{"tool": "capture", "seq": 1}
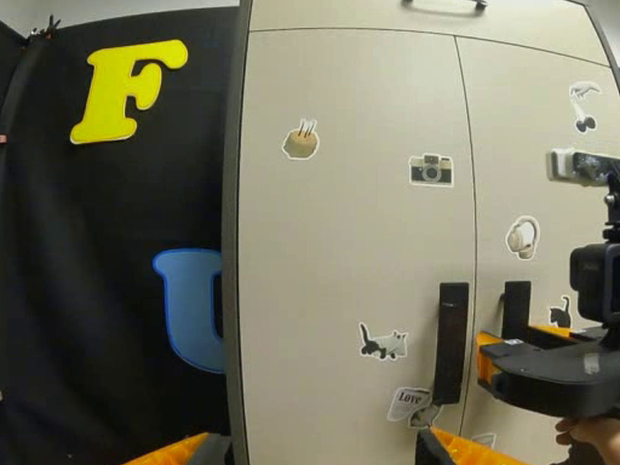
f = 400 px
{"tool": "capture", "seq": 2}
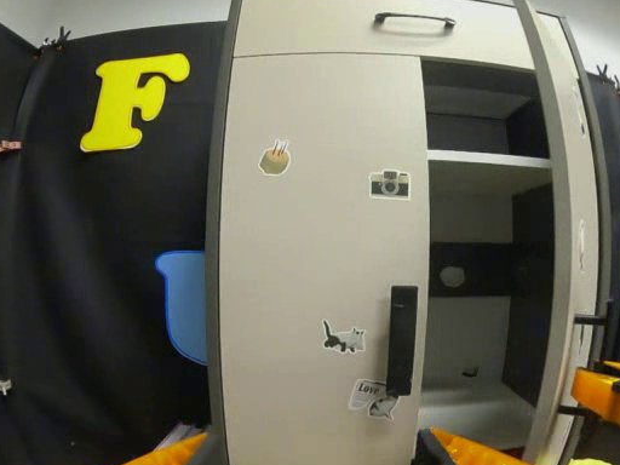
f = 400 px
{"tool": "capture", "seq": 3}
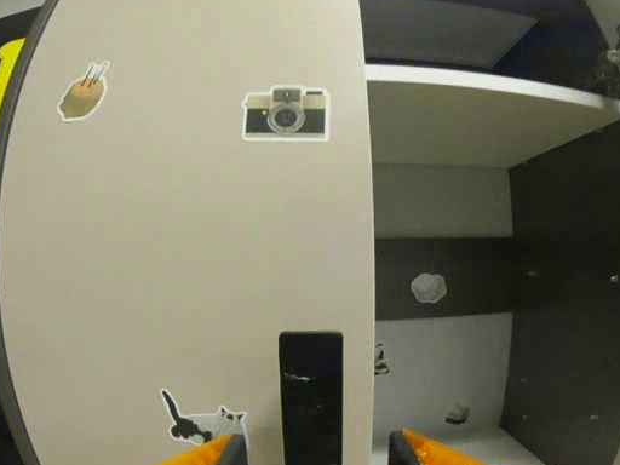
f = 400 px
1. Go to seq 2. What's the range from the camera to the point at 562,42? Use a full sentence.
The point at 562,42 sits 453 mm from the camera.
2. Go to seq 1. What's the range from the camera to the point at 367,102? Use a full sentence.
The point at 367,102 lies at roughly 414 mm from the camera.
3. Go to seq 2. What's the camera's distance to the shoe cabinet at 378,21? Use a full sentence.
Seen from the camera, the shoe cabinet at 378,21 lies at a depth of 486 mm.
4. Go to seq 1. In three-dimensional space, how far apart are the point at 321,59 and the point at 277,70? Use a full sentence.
Measured in 3D, the distance from the point at 321,59 to the point at 277,70 is 54 mm.
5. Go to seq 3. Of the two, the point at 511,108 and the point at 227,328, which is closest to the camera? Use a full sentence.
Of the point at 511,108 and the point at 227,328, the lower depth value goes to the point at 227,328.
